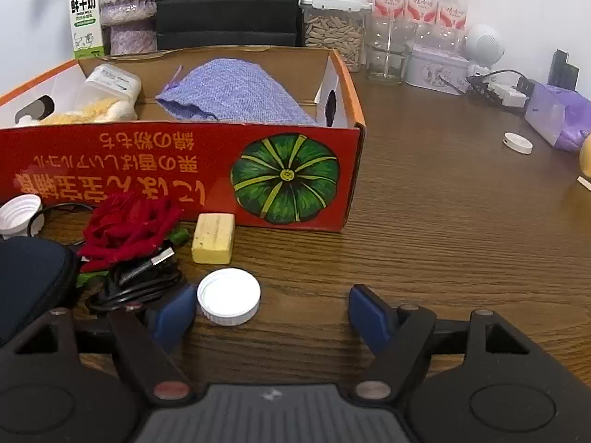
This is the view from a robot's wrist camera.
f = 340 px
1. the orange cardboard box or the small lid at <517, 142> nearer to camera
The orange cardboard box.
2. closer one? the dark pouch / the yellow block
The dark pouch.
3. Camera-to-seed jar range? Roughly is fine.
Approx. 52 cm.
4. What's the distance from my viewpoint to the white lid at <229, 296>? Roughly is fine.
Approx. 16 cm.
